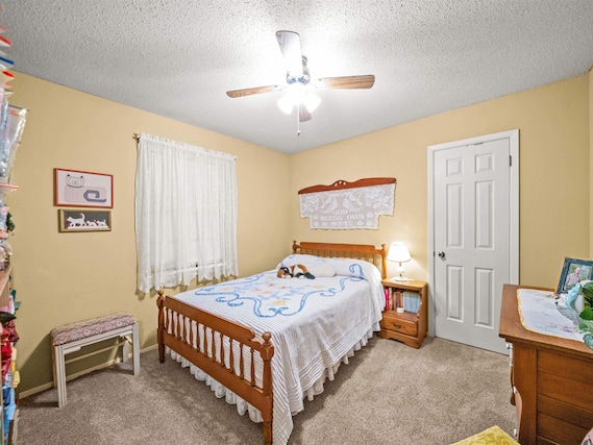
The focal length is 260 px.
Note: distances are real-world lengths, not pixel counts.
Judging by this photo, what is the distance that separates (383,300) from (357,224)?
1099mm

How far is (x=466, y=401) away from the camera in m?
1.96

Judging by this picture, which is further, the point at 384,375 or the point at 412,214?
the point at 412,214

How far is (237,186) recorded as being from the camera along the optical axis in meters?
3.68

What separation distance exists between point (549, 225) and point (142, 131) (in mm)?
4161

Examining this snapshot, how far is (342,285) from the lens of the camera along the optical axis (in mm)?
2877

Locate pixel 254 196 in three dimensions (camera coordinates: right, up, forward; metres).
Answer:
(-0.63, 0.40, 3.95)

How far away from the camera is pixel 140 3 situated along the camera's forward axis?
147 cm

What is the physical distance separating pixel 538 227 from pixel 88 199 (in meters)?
4.27

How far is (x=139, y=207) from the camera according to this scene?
276 cm

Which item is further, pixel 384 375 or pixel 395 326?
pixel 395 326

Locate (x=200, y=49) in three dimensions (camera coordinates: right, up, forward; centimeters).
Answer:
(-68, 122, 183)

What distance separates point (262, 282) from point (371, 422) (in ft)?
5.58

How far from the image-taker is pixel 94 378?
2.33 metres

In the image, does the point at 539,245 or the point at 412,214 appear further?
the point at 412,214

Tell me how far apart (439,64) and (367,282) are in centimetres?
221

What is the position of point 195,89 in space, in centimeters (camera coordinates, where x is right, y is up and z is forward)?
(-92, 122, 237)

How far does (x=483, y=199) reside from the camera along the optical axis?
269cm

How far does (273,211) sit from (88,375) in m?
2.89

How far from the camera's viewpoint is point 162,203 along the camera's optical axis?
2.92 metres

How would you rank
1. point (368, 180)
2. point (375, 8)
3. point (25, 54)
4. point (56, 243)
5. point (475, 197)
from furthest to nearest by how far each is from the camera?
point (368, 180) → point (475, 197) → point (56, 243) → point (25, 54) → point (375, 8)

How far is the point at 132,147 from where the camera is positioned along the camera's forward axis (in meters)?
2.74

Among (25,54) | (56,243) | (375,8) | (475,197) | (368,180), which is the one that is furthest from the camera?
(368,180)
